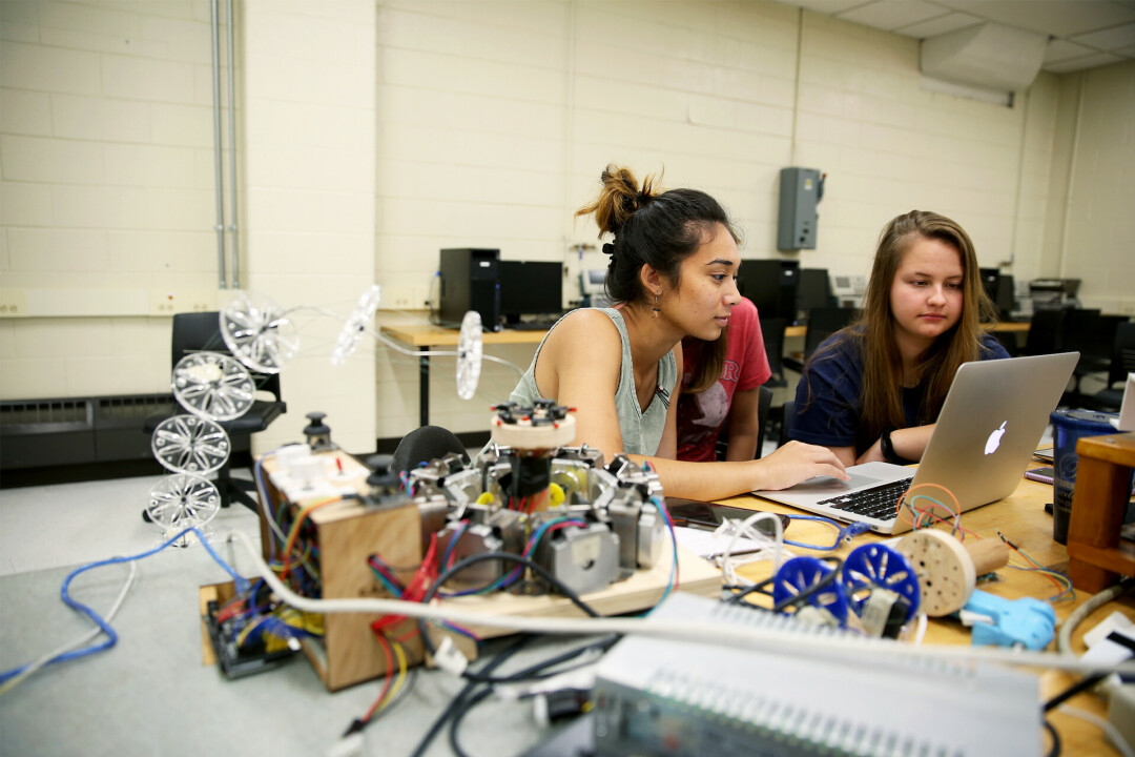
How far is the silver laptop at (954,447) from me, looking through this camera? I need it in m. 0.974 metres from the camera.
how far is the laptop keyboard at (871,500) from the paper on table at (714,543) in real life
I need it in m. Close to 0.290 metres.
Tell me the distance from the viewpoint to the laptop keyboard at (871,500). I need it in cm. 109.5 centimetres or so.
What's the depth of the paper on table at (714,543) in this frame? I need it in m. The camera is 0.922 metres from the paper on table at (714,543).
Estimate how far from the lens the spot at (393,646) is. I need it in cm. Somewhere near 68.4 centimetres.
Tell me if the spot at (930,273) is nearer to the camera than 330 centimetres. yes
